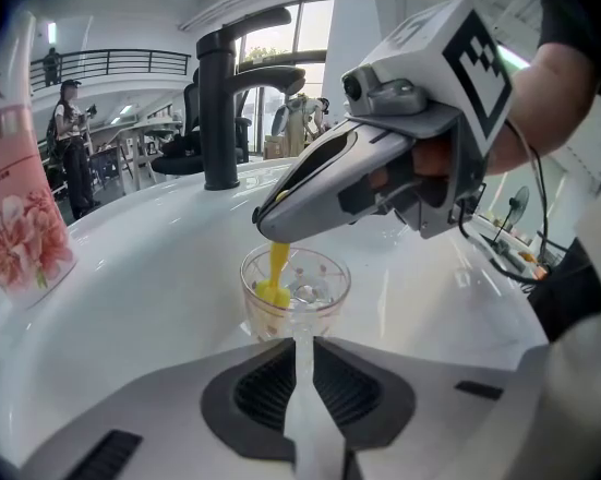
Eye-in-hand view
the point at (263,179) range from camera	24.0 centimetres
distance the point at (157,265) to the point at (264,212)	8.9 centimetres
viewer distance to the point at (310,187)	10.8 centimetres
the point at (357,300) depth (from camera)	21.8 centimetres
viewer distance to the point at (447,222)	12.2 centimetres
